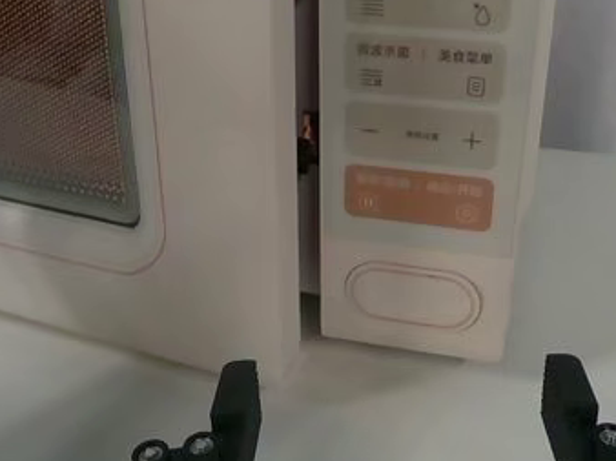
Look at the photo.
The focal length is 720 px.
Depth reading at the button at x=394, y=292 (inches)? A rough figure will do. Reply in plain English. Close to 12 inches.
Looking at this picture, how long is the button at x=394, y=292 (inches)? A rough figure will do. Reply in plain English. Estimated 2 inches.
